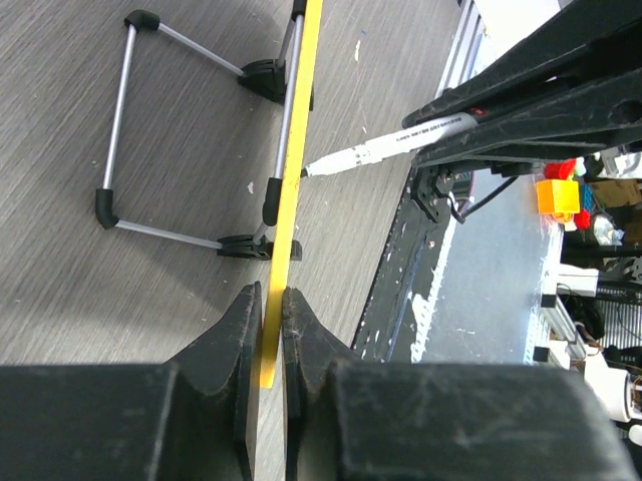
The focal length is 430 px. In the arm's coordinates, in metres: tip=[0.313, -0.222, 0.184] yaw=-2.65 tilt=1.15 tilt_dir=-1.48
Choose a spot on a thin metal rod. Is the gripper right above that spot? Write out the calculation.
Thin metal rod: pixel (165, 29)
Spot straight below the gripper: (95, 295)
Error right in the picture ≈ 0.036 m
Error up in the picture ≈ 0.194 m
Picture right, in the arm's axes = (cos(yaw), sin(yaw)) = (cos(-2.65), sin(-2.65)) = (-0.882, -0.472)
Picture up, in the arm's axes = (-sin(yaw), cos(yaw)) = (0.472, -0.882)
Move = error right × picture right + error up × picture up = 0.036 × (-0.882, -0.472) + 0.194 × (0.472, -0.882) = (0.060, -0.188) m
Target = tip + move = (0.313, -0.222) + (0.060, -0.188) = (0.373, -0.410) m
Length of the move = √(0.060² + (-0.188)²) = 0.197 m
Lined up (within 0.02 m)? 0.197 ≥ 0.02, so no
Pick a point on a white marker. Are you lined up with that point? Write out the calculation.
White marker: pixel (424, 134)
Spot straight below the gripper: (95, 295)
Error right in the picture ≈ 0.070 m
Error up in the picture ≈ 0.069 m
Picture right, in the arm's axes = (cos(yaw), sin(yaw)) = (cos(-2.65), sin(-2.65)) = (-0.882, -0.472)
Picture up, in the arm's axes = (-sin(yaw), cos(yaw)) = (0.472, -0.882)
Move = error right × picture right + error up × picture up = 0.070 × (-0.882, -0.472) + 0.069 × (0.472, -0.882) = (-0.029, -0.094) m
Target = tip + move = (0.313, -0.222) + (-0.029, -0.094) = (0.284, -0.316) m
Length of the move = √((-0.029)² + (-0.094)²) = 0.098 m
Lined up (within 0.02 m)? 0.098 ≥ 0.02, so no
